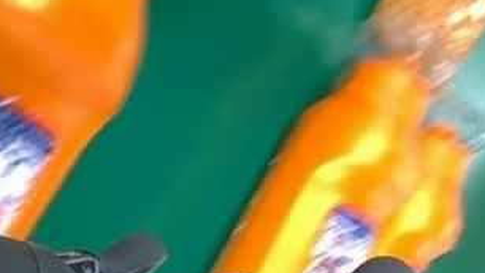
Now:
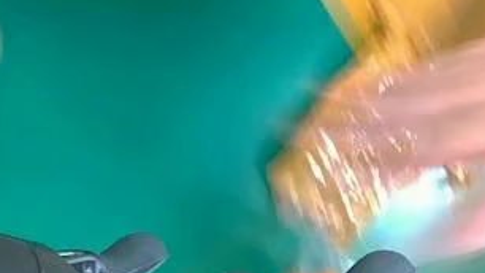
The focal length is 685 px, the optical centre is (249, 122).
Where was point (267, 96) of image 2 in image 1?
out of view
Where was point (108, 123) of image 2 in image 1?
out of view
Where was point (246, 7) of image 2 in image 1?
out of view
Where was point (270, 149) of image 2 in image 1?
out of view
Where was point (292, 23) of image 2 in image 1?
out of view
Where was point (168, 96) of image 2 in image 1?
out of view
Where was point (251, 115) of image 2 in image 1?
out of view
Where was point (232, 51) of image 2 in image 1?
out of view
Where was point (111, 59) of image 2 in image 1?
out of view
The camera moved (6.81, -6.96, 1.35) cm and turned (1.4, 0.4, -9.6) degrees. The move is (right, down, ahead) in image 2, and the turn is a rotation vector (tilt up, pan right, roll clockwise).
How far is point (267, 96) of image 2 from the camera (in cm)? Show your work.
Match in image 1: out of view, so can't triangulate
Depth ≈ 39.1 cm
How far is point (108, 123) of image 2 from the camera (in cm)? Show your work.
Match in image 1: out of view, so can't triangulate
Depth ≈ 32.9 cm
